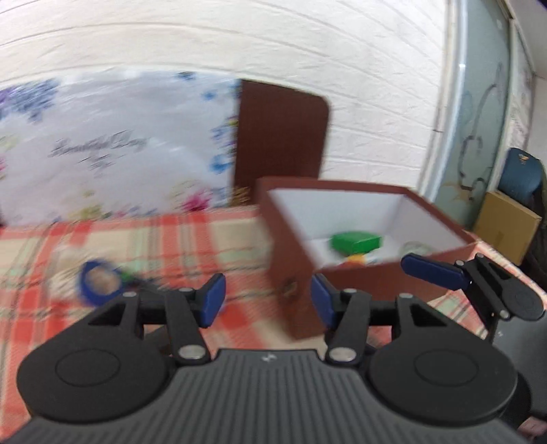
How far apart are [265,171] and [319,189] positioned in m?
0.15

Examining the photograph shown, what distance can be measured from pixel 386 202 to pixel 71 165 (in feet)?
1.77

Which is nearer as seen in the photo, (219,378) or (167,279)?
(219,378)

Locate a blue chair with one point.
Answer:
[520, 174]

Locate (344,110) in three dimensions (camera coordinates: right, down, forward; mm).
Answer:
(175, -248, 524)

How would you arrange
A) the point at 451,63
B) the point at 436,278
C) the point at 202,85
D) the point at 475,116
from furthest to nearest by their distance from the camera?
the point at 475,116 > the point at 451,63 > the point at 202,85 > the point at 436,278

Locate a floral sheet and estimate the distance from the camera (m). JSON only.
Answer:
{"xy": [113, 150], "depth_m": 0.342}

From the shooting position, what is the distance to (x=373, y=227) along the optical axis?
17.00 inches

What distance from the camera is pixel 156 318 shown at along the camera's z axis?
0.08 meters

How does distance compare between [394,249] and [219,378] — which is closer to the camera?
[219,378]

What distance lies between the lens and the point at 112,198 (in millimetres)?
375

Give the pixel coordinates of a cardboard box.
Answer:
(506, 227)

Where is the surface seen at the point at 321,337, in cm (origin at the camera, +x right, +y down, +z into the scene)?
(5.6, 12.2, 23.9)

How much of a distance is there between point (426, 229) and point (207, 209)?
387mm

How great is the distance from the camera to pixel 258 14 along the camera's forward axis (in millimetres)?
351

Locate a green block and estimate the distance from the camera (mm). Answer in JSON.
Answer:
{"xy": [356, 241], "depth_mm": 360}

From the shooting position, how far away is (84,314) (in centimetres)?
19.9

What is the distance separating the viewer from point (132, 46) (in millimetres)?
295

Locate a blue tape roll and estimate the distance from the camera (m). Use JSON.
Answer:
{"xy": [99, 282], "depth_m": 0.214}

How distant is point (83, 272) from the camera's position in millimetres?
206

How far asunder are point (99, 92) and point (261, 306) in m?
0.39

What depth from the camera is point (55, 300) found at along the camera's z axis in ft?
0.64
